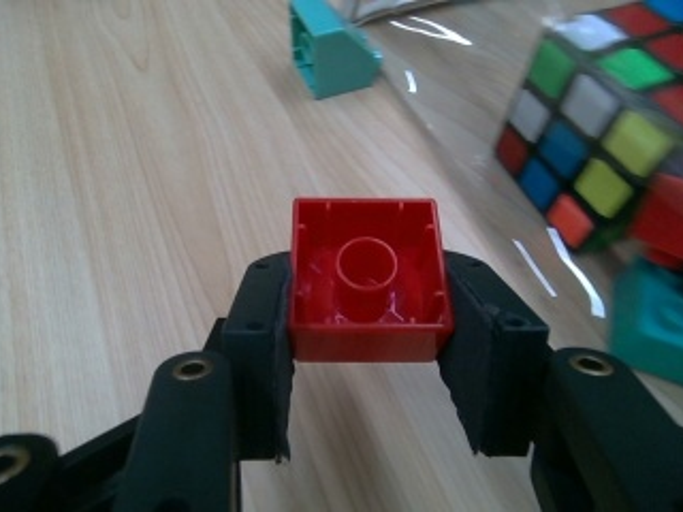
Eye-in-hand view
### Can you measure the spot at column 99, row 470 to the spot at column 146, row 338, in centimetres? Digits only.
9.1

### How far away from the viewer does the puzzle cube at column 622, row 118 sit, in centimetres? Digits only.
13.1

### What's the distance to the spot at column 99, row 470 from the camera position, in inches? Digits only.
2.3

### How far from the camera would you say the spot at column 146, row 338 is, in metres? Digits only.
0.145

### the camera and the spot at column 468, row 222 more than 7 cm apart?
Yes

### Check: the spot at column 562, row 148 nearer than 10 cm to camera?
No

